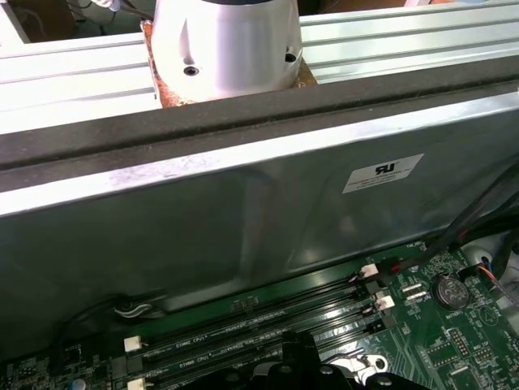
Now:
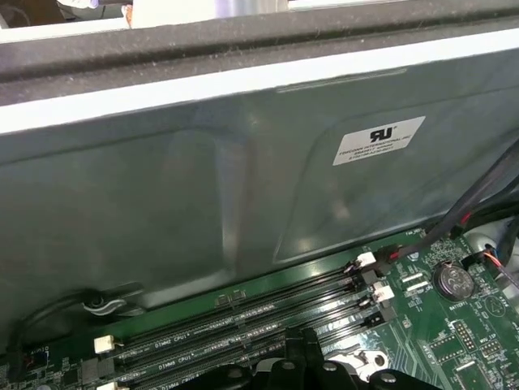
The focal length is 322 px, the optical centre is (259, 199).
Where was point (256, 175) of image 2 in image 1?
[277, 203]
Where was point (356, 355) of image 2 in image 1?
[359, 358]
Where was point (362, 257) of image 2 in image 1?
[366, 269]
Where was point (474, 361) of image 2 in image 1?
[468, 366]
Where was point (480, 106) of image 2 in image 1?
[472, 144]
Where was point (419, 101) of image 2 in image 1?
[418, 144]
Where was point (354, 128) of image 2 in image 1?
[362, 166]
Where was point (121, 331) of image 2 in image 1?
[145, 332]
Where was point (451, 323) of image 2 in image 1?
[447, 331]
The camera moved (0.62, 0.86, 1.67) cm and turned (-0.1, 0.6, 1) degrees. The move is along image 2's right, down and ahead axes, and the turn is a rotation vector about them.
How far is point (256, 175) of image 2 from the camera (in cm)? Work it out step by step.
Match in image 1: (277, 203)
Lens distortion: small
With the camera's turn undone = (277, 203) rotated by (0.1, -0.6, -1) degrees = (274, 202)
Shift in y = 202 - 175 = 27 px
Pixels from centre = 202 - 199 = 3 px
Depth = (focal length * move down - pixels from centre * move ahead) / shift = (322 * 0.86 - 3 * 1.67) / 27 = (276.92 - 5.01) / 27 = 271.91 / 27 = 10.1 cm
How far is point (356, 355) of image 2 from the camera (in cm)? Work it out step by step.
Match in image 1: (359, 358)
Lens distortion: small
With the camera's turn undone = (359, 358) rotated by (0.1, -0.6, -1) degrees = (358, 355)
Shift in x = 358 - 356 = 2 px, too small to triangulate
Depth ≈ 17.1 cm
